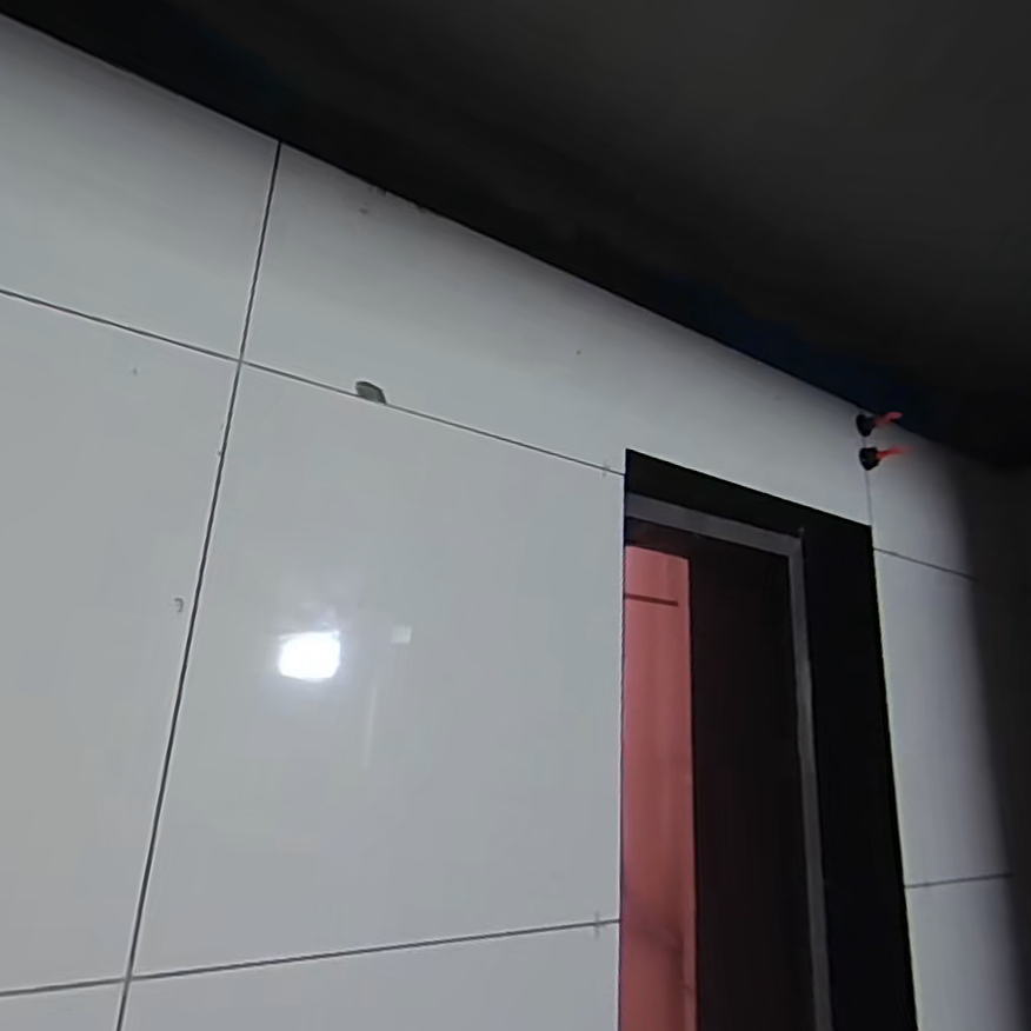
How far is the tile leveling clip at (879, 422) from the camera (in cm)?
97.3
